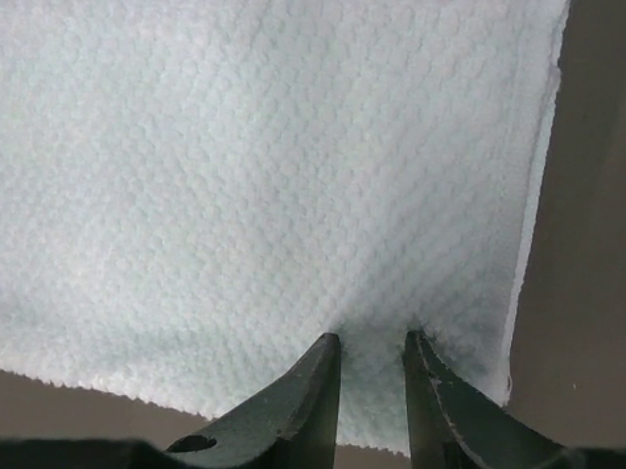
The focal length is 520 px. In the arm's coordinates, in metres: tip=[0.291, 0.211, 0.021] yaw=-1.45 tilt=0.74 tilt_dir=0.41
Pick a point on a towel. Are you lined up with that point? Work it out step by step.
Towel: at (234, 157)
Going straight down, the gripper lands at: (372, 345)
Gap right in the image ≈ -0.039 m
Gap up in the image ≈ 0.052 m
Image right, in the arm's axes = (cos(yaw), sin(yaw)) = (cos(-1.45), sin(-1.45)) = (0.121, -0.993)
Image up, in the arm's axes = (-sin(yaw), cos(yaw)) = (0.993, 0.121)
Move = gap right · image right + gap up · image up = -0.039 · (0.121, -0.993) + 0.052 · (0.993, 0.121) = (0.047, 0.045) m
Goal = tip + move = (0.291, 0.211) + (0.047, 0.045) = (0.338, 0.256) m
Distance to move = √(0.047² + 0.045²) = 0.065 m
Lined up (within 0.02 m)? 0.065 ≥ 0.02, so no
